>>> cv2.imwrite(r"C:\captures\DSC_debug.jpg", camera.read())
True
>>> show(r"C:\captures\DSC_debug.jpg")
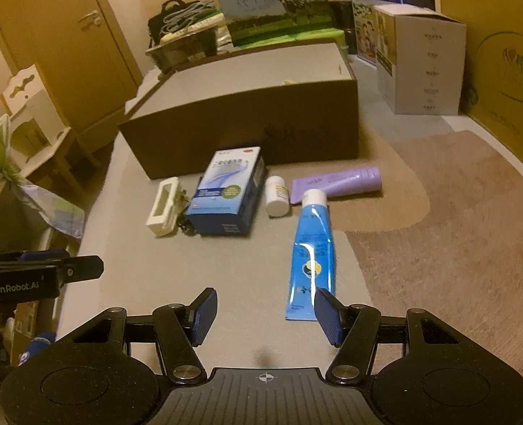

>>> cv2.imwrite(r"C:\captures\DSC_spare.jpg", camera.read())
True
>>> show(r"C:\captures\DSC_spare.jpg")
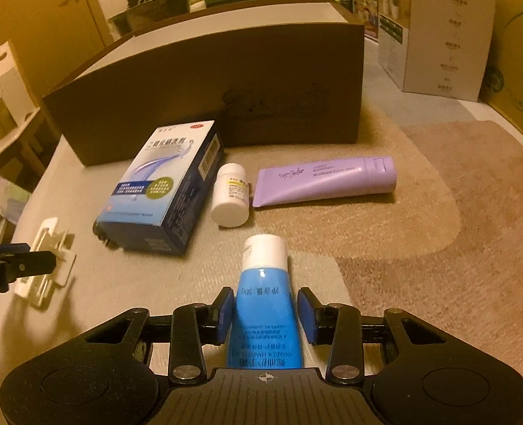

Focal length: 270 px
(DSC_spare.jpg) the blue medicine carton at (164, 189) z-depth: 7 inches.
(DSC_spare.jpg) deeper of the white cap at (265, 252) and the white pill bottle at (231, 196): The white pill bottle.
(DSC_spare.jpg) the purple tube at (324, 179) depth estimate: 8 inches.
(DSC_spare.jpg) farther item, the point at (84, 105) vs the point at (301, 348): The point at (84, 105).
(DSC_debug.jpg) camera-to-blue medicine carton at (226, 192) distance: 12 inches.
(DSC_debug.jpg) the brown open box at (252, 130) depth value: 14 inches.
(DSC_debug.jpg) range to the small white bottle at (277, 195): 12 inches.
